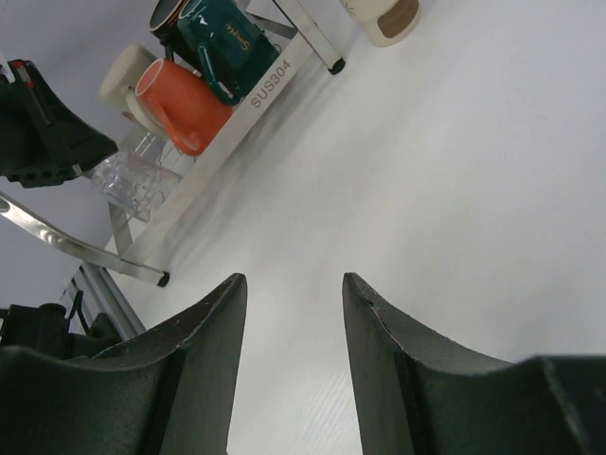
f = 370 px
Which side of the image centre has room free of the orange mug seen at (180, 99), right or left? Right
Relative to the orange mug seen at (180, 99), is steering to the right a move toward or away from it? Away from
